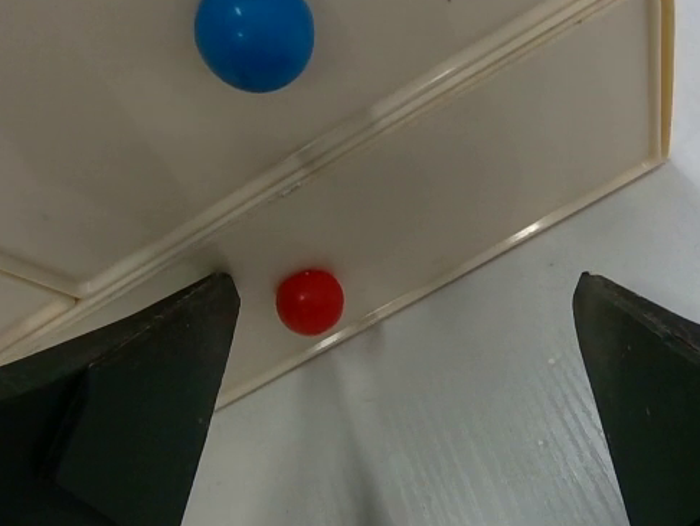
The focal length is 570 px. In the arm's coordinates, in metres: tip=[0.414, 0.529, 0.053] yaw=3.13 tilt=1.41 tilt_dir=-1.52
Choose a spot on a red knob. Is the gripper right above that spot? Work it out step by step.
Red knob: at (308, 301)
Where the gripper would land: (447, 332)
Gap right in the picture ≈ -0.025 m
Gap up in the picture ≈ -0.002 m
Picture right, in the arm's axes = (cos(yaw), sin(yaw)) = (cos(3.13), sin(3.13)) = (-1.000, 0.012)
Picture up, in the arm's axes = (-sin(yaw), cos(yaw)) = (-0.012, -1.000)
Move = gap right × picture right + gap up × picture up = -0.025 × (-1.000, 0.012) + (-0.002) × (-0.012, -1.000) = (0.025, 0.002) m
Target = tip + move = (0.414, 0.529) + (0.025, 0.002) = (0.439, 0.531) m
Length of the move = √(0.025² + 0.002²) = 0.025 m
Lined up (within 0.02 m)? 0.025 ≥ 0.02, so no
